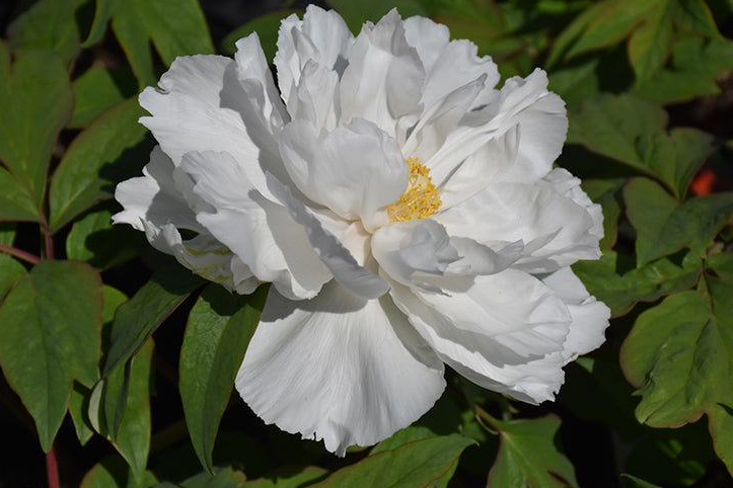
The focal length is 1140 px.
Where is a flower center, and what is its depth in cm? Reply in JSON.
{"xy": [416, 195], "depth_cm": 41.5}
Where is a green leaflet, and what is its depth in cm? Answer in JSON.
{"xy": [50, 339], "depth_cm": 41.4}
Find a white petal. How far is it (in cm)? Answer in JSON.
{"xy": [339, 370], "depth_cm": 39.0}
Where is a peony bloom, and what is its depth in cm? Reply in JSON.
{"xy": [374, 221], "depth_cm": 39.7}
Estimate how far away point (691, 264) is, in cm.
46.8
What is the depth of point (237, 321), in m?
0.397
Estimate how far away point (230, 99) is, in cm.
39.4
